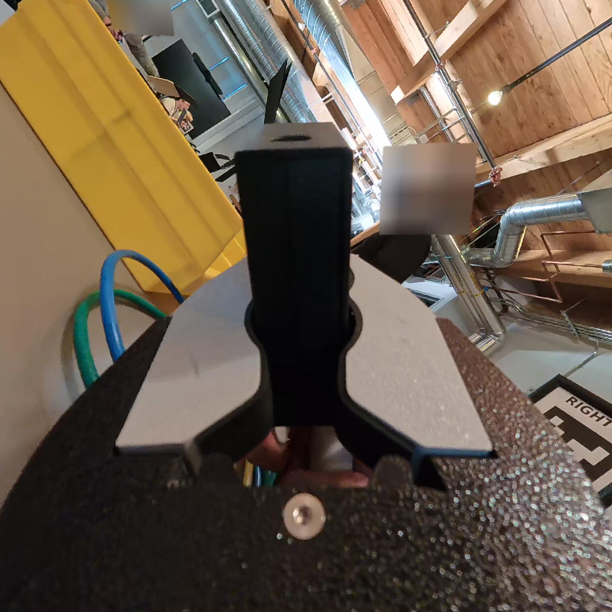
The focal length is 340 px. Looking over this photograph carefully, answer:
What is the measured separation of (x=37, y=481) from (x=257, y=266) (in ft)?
0.185

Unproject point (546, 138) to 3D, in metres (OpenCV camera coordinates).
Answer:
(2.147, -1.504, 2.906)

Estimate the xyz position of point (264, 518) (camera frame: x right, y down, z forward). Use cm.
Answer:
(-0.6, 3.1, 5.1)

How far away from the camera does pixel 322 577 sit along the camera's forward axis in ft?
0.149

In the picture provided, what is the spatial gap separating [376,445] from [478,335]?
4564 millimetres

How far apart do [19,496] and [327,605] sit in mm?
51

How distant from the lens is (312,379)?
98mm

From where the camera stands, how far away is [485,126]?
133.11 inches

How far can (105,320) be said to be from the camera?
166 millimetres

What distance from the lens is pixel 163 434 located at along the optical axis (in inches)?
2.58

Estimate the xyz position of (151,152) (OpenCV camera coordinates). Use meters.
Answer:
(-0.129, -0.129, 0.275)

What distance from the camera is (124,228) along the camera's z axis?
0.282 m

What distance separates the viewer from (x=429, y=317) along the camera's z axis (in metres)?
0.093

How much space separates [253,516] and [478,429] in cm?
4.4

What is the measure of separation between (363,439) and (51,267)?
20.1cm

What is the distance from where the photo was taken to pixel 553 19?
2.272 m

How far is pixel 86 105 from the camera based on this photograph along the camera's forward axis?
0.909ft
